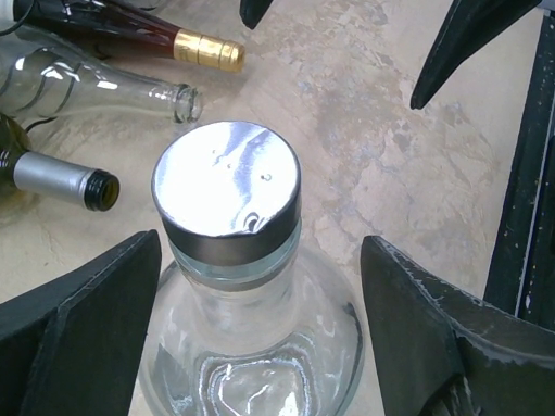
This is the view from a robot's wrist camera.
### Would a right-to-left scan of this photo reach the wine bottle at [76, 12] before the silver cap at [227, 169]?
No.

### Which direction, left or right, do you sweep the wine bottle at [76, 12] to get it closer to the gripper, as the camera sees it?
Right.

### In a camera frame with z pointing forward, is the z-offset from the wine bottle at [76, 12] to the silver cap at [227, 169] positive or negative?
Negative.

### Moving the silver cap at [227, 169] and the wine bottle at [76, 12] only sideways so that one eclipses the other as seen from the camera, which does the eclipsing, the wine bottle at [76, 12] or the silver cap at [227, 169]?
The silver cap.

